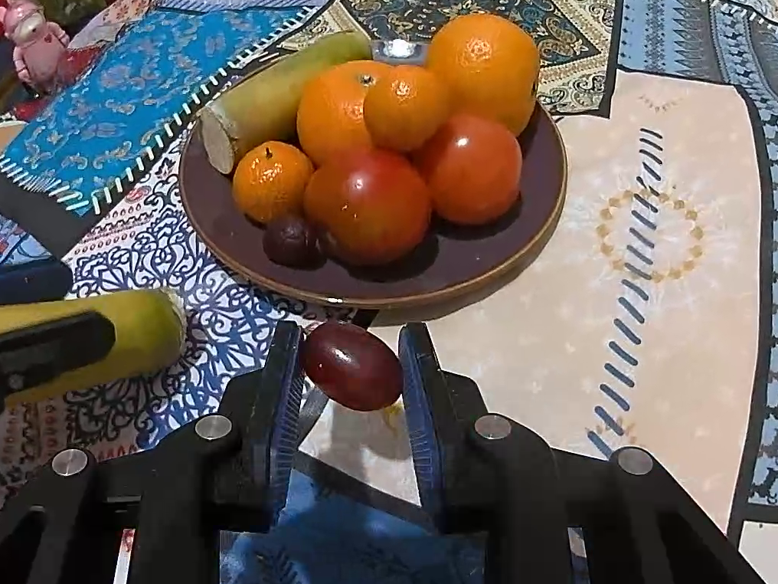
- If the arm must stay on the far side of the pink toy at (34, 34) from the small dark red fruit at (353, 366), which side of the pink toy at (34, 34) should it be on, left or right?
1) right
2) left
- 2
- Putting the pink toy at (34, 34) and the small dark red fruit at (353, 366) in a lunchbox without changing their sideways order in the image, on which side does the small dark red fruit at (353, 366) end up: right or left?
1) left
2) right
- 2
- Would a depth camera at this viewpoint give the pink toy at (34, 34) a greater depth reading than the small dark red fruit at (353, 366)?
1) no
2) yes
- 2
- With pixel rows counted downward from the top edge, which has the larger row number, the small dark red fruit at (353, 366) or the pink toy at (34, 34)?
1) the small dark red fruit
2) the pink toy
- 1
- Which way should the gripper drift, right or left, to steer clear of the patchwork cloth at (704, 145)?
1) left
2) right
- 1
